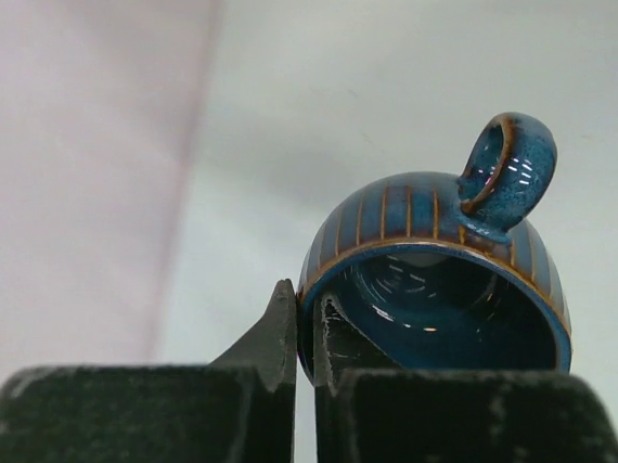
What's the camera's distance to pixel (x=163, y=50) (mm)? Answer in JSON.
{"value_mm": 539}
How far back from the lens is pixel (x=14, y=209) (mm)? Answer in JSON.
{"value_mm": 463}
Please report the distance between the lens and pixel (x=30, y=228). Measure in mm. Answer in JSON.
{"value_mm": 480}
